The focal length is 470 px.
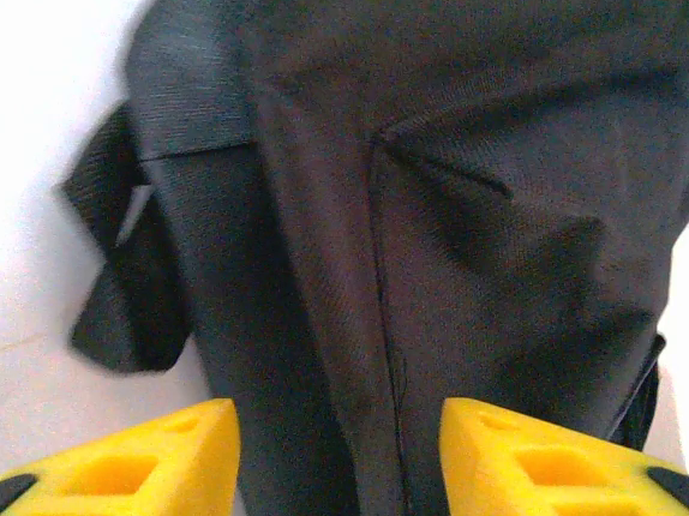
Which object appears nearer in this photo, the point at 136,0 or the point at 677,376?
the point at 136,0

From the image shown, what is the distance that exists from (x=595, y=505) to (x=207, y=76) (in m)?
0.102

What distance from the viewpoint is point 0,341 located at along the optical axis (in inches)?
4.31

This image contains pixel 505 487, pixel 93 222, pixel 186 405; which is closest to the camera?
pixel 505 487

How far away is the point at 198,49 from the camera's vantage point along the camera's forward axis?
0.326 feet

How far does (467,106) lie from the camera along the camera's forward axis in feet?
0.414

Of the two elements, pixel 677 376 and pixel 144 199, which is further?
pixel 677 376

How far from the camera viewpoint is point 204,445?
0.074 metres

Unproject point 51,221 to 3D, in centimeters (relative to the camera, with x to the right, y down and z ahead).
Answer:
(-7.4, -0.9, 11.6)

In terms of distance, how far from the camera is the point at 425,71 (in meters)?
0.118

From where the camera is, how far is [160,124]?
0.333 feet

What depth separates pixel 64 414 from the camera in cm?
12.1

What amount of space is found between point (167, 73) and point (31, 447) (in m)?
0.098

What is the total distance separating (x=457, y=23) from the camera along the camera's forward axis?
119 mm

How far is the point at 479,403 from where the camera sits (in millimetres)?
89

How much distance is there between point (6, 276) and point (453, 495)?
110mm

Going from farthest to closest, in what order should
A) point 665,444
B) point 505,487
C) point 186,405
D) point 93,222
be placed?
point 665,444 > point 186,405 > point 93,222 > point 505,487

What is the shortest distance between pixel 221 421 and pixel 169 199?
0.051m

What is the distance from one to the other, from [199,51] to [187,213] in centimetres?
3.6

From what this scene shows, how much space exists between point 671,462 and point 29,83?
83.0cm

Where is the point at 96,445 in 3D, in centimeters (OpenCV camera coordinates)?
(-3.8, 2.9, 7.2)

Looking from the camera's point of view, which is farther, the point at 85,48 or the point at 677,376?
the point at 677,376

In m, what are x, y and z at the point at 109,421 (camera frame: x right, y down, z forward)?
(-0.066, 0.046, 0.131)
